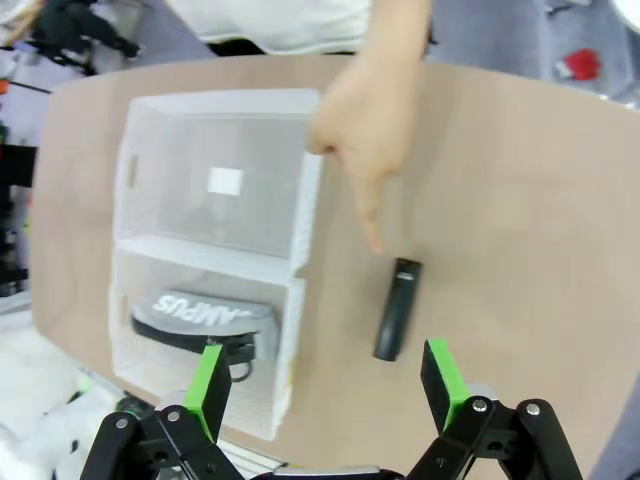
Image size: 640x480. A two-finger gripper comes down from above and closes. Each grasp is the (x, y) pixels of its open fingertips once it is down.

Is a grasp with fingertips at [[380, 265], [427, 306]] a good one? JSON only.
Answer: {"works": true}

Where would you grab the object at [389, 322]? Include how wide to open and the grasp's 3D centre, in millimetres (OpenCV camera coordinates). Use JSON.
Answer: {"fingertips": [[378, 301], [420, 311]], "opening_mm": 51, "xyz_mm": [91, 70, 414]}

